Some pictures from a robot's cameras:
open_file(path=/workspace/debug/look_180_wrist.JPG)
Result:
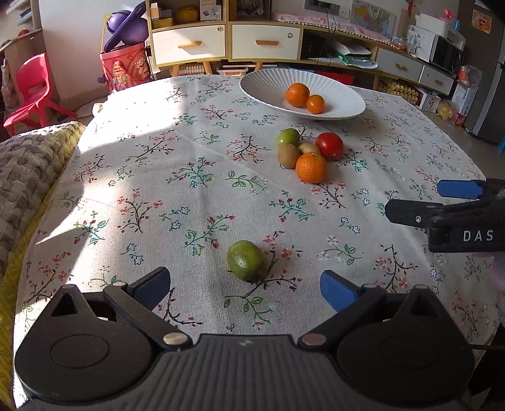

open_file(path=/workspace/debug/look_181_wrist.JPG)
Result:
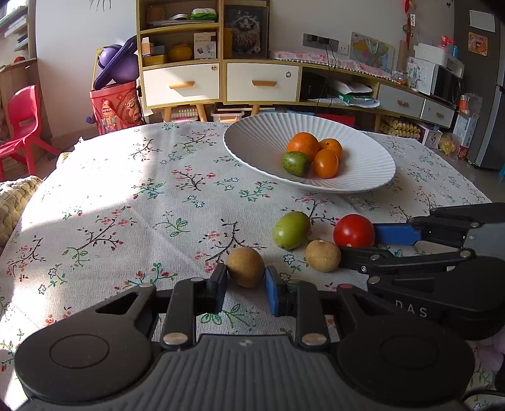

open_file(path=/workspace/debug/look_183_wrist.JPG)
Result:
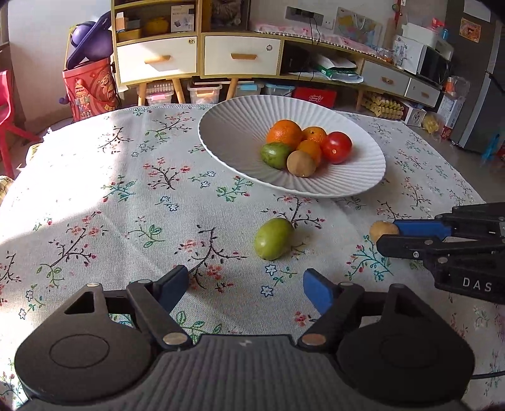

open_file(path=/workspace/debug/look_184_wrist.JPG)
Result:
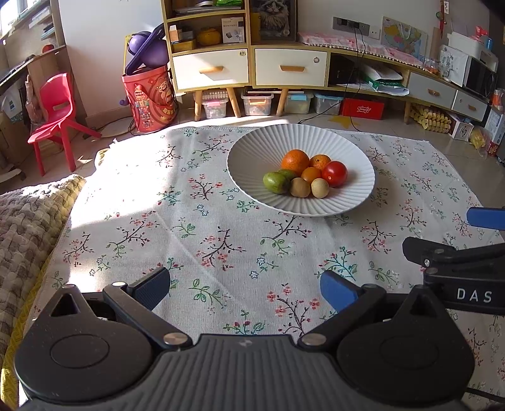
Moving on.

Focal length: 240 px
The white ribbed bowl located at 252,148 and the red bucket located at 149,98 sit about 99.0 centimetres from each other.
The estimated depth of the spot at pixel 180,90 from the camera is 104.1 centimetres.
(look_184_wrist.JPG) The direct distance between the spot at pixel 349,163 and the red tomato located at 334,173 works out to 6.2 centimetres.
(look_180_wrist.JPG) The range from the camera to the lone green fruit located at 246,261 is 16.2 centimetres.
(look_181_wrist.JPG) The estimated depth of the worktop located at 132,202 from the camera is 22.2 centimetres.
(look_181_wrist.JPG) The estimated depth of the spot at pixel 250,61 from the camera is 92.6 centimetres.
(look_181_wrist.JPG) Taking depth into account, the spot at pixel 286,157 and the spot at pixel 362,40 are 159.3 centimetres apart.
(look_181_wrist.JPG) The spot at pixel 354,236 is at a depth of 16.8 centimetres.
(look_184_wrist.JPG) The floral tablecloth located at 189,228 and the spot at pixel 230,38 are 114.5 centimetres apart.
